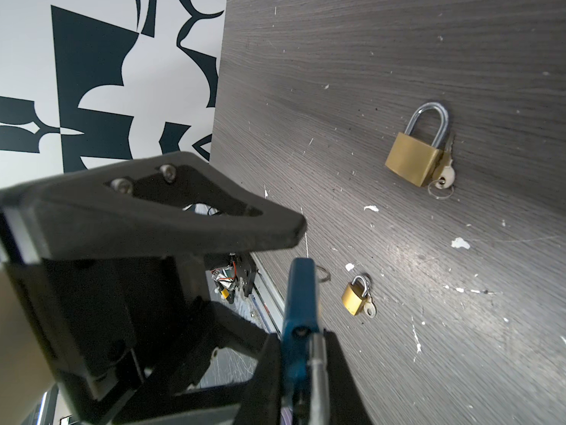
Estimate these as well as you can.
In top-left-origin pixel coordinates, is the y of the big brass padlock near (412, 160) minus the y of the small brass padlock near (356, 293) negative or positive?
(A) positive
(B) negative
B

From the camera's perspective, if the gripper moves sideways to knock the small brass padlock near (356, 293) aside, is the gripper side closest to the small brass padlock near (356, 293) its left or right?
(A) left
(B) right
B

If the gripper moves right in the camera's view, relative to the big brass padlock near (412, 160) is it heading away from it or toward it?
(A) toward it
(B) away from it
A

